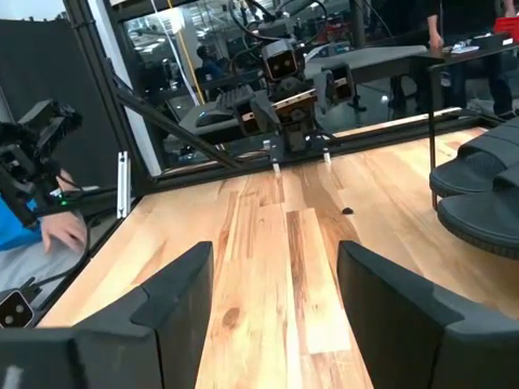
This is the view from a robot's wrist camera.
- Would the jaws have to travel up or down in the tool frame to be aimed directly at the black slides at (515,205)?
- down
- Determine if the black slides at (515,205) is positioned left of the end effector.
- no
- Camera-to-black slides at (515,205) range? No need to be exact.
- 29 centimetres
